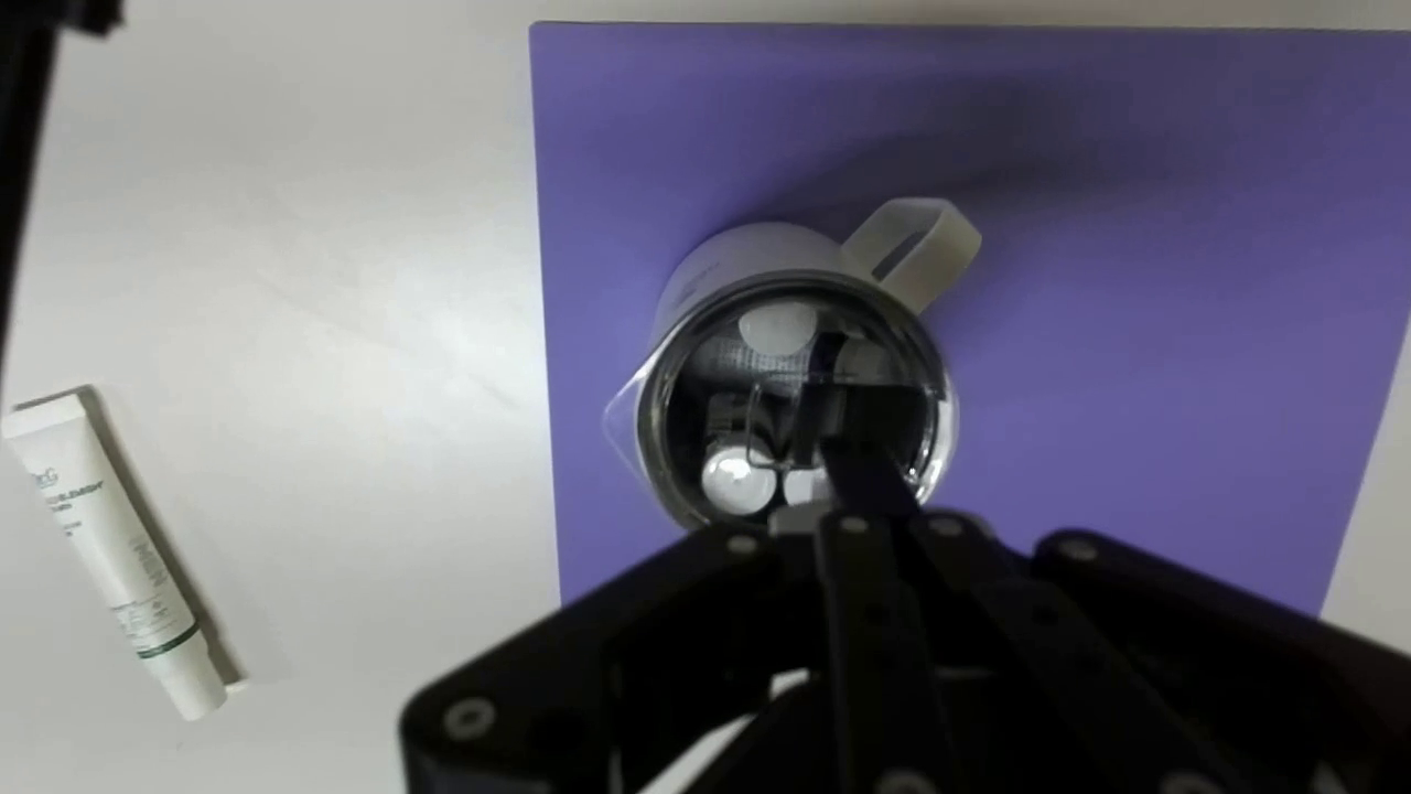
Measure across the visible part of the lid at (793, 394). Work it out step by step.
True span ≈ 8.9 cm
Edges: (604, 429), (943, 368)
Span in the image = √((943 - 604)² + (429 - 368)²) = 344 px
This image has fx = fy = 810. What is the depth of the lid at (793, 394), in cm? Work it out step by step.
Depth = focal length × true span / span in the image = 810 × 8.9 / 344 = 21.0 cm
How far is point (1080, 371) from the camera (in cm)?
31.3
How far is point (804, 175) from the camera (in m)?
0.286
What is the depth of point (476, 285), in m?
0.299
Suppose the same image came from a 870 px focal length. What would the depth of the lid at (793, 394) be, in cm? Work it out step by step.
Depth = focal length × true span / span in the image = 870 × 8.9 / 344 = 22.5 cm
